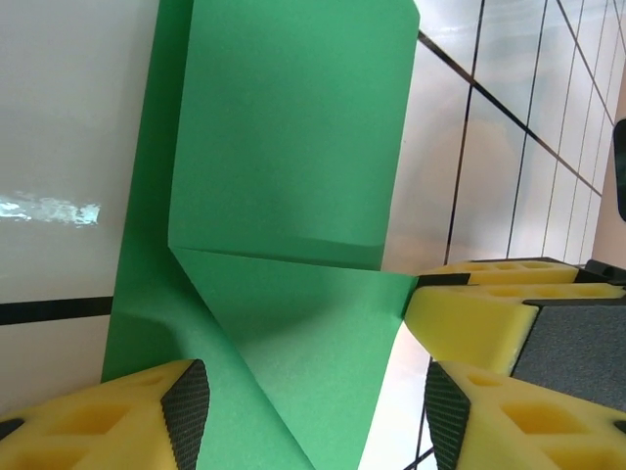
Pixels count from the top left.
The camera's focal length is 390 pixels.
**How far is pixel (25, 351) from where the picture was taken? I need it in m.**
0.072m

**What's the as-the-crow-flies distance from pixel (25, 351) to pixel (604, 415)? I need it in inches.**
4.1in

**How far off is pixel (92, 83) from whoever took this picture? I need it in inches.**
2.9in

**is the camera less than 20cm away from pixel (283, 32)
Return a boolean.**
True

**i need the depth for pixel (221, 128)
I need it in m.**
0.094m

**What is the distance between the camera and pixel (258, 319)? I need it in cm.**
10.2cm

